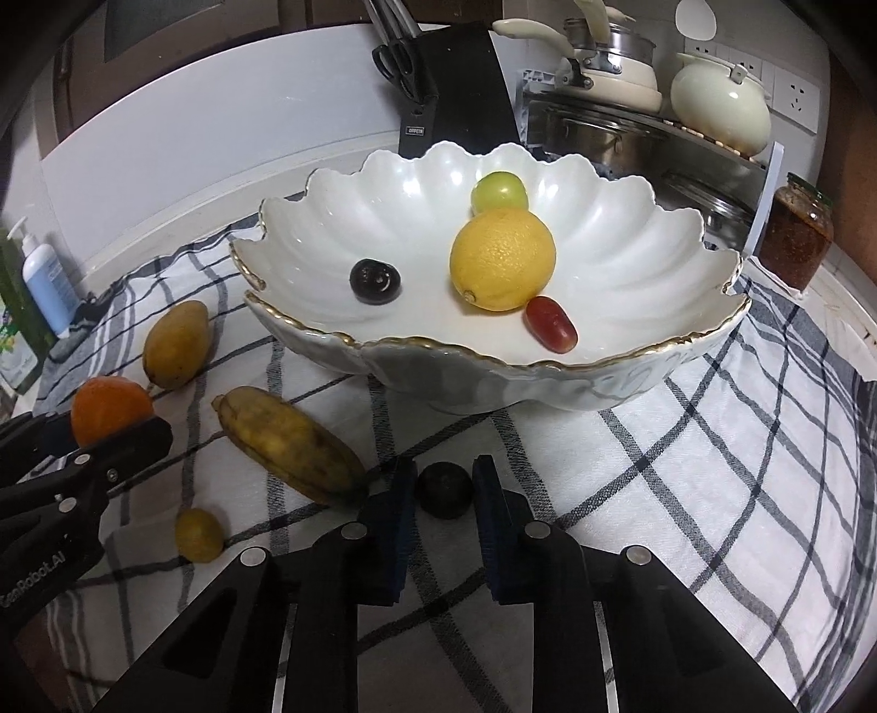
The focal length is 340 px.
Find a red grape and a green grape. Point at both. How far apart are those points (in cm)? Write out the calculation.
Red grape: pixel (551, 323), depth ≈ 15.7 cm
Green grape: pixel (499, 189), depth ≈ 22.8 cm
Offset in the image plane ≈ 11.8 cm
Depth offset = 22.8 - 15.7 = 7.1 cm
Total distance = √(offset in the image plane² + depth offset²) = √(11.8² + 7.1²) = 13.8 cm
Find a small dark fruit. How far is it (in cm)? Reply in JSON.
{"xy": [445, 487], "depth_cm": 11.6}
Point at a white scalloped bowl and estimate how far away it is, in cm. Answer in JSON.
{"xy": [383, 361], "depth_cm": 8.6}
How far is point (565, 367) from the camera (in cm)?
8.4
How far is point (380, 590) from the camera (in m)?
0.062
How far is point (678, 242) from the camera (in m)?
0.175
